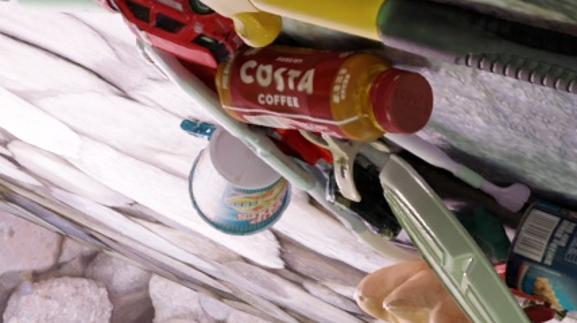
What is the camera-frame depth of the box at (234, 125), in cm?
96.8
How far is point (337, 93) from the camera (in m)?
0.802
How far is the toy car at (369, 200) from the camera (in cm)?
110.3
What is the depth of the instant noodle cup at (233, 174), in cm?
112.5
